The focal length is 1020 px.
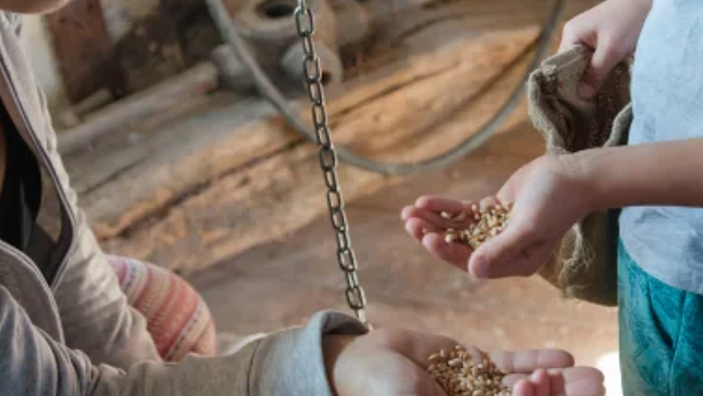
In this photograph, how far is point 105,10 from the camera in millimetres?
2171

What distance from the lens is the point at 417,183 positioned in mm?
2292

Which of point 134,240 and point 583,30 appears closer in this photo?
point 583,30

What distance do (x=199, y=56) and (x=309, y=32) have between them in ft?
4.23

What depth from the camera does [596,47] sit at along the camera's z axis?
45.4 inches

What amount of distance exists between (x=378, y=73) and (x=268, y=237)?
425mm

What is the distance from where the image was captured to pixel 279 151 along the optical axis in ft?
7.17

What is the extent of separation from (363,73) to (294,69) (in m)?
0.15

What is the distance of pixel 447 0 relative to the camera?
2.27 m

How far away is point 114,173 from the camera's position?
2.08 meters

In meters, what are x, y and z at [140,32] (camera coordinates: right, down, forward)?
(-0.45, -0.35, 2.23)

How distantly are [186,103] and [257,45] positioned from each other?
0.20 metres

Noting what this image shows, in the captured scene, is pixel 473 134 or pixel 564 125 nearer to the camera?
pixel 564 125

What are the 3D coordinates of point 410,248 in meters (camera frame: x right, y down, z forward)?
(0.13, 0.11, 2.18)

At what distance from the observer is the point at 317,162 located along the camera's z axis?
2222 mm

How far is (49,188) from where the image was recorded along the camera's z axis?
120cm

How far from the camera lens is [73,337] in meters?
1.31

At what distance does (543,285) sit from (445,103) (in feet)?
1.59

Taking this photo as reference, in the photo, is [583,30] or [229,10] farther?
[229,10]

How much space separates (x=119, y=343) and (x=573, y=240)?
0.59 meters

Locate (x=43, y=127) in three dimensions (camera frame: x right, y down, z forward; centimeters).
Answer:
(-36, -8, 121)
